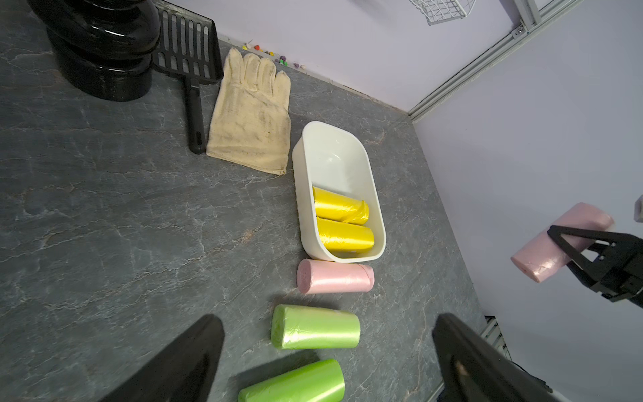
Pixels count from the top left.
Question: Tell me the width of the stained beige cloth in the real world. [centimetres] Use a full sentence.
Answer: To fit around the stained beige cloth, the fingers should spread 13.4 cm.

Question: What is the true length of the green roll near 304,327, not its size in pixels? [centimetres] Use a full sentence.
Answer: The span of the green roll near 304,327 along its longest direction is 13.2 cm.

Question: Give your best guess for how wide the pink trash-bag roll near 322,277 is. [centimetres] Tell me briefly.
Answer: The pink trash-bag roll near 322,277 is roughly 4.5 cm across.

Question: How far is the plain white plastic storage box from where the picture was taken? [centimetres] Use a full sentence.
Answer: The distance from the camera to the plain white plastic storage box comes out to 49.9 cm.

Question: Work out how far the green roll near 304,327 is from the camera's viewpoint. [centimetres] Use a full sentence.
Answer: From where the picture was taken, the green roll near 304,327 is about 29.8 cm away.

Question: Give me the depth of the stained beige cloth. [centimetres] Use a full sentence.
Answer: The camera is separated from the stained beige cloth by 38.8 cm.

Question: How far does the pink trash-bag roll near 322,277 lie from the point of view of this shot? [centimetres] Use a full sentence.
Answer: The z-distance from the camera to the pink trash-bag roll near 322,277 is 33.8 cm.

